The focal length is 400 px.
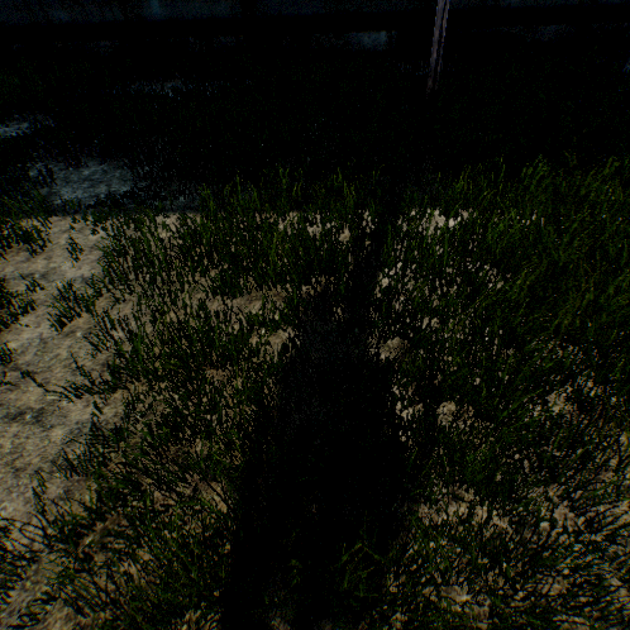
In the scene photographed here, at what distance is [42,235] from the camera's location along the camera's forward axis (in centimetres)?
549

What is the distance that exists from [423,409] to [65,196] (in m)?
6.52

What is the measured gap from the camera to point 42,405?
389 centimetres

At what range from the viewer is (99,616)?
2732 mm

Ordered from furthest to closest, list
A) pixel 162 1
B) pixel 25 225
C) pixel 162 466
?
pixel 162 1 > pixel 25 225 > pixel 162 466

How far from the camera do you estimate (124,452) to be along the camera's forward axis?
123 inches

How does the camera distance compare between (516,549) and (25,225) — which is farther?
(25,225)

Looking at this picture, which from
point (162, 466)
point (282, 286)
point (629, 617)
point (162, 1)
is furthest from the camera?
point (162, 1)

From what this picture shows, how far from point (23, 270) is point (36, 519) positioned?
347cm

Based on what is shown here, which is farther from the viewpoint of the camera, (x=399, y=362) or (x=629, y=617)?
(x=399, y=362)

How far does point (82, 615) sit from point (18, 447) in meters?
1.58

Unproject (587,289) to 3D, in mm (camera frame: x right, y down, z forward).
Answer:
(2917, -281, 4214)

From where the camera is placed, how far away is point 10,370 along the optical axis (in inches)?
166

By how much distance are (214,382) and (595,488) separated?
10.5 feet

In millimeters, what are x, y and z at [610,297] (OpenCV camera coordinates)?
(3097, -183, 4126)

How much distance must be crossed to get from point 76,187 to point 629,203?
833 cm

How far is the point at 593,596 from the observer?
2366 millimetres

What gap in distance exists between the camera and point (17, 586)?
2884mm

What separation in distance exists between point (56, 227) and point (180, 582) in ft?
17.9

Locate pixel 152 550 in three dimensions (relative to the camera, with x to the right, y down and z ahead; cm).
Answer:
(-102, 148, 264)

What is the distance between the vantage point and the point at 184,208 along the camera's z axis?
625cm

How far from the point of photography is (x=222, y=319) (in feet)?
13.8

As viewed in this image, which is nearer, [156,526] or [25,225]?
[156,526]
